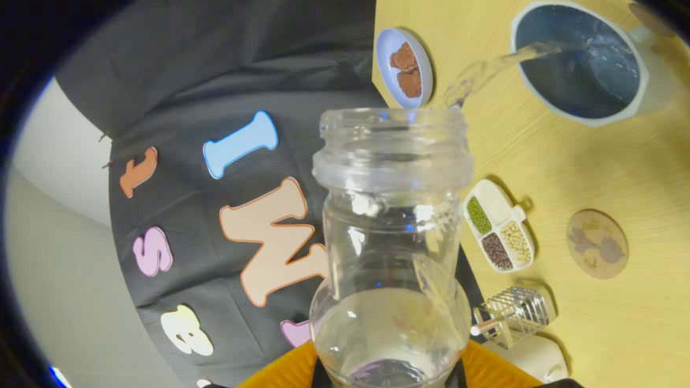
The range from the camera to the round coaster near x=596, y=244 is 7 inches.
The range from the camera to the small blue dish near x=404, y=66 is 17 inches.
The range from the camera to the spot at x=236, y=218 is 30 inches.
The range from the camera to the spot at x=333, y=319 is 3 inches.
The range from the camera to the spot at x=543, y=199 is 10 inches.
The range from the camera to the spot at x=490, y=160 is 14 inches.
